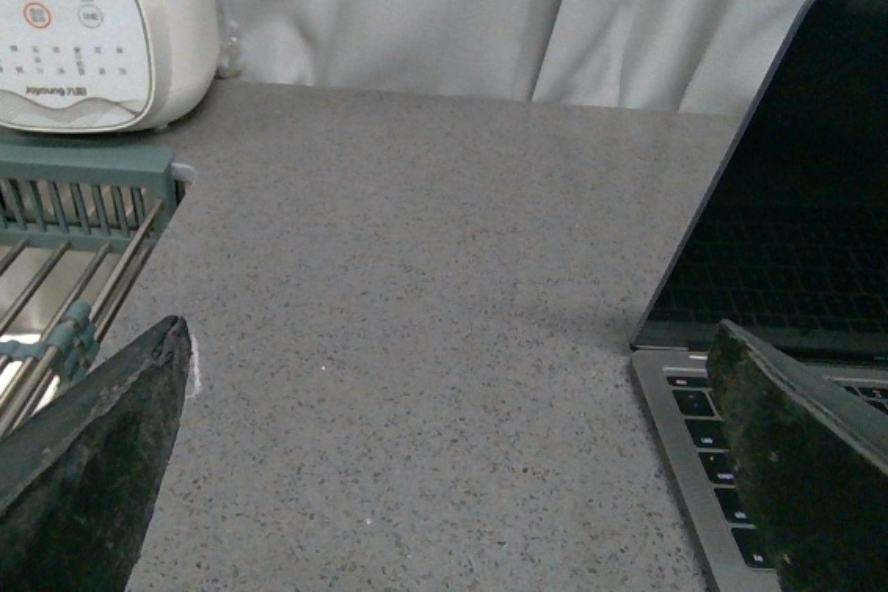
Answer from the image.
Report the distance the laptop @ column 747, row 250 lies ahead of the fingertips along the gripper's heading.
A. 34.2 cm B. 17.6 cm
B
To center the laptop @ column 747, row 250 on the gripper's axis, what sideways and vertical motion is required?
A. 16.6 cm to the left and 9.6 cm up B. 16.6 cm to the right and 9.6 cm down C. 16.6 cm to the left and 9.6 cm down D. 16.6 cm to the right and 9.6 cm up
B
